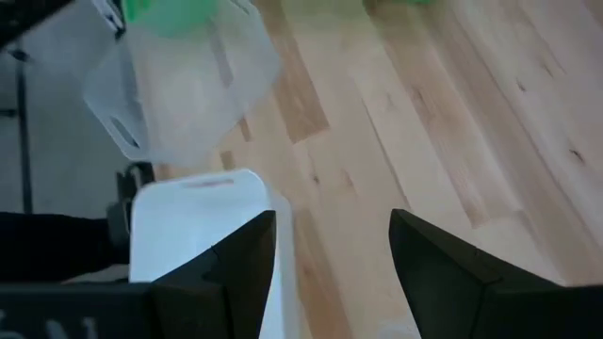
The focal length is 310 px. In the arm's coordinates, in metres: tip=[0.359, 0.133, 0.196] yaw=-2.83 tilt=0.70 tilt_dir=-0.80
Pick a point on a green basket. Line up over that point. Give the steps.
Green basket: at (171, 17)
Spot straight below the gripper: (386, 240)
Gap right in the picture ≈ -0.272 m
Gap up in the picture ≈ 0.310 m
Picture right, in the arm's axes = (cos(yaw), sin(yaw)) = (cos(-2.83), sin(-2.83)) = (-0.952, -0.307)
Picture up, in the arm's axes = (-sin(yaw), cos(yaw)) = (0.307, -0.952)
Move = gap right * picture right + gap up * picture up = -0.272 * (-0.952, -0.307) + 0.310 * (0.307, -0.952) = (0.354, -0.212) m
Target = tip + move = (0.359, 0.133) + (0.354, -0.212) = (0.713, -0.079) m
Length of the move = sqrt(0.354^2 + (-0.212)^2) = 0.413 m
Lined up before the move (within 0.02 m)? 0.413 >= 0.02, so no
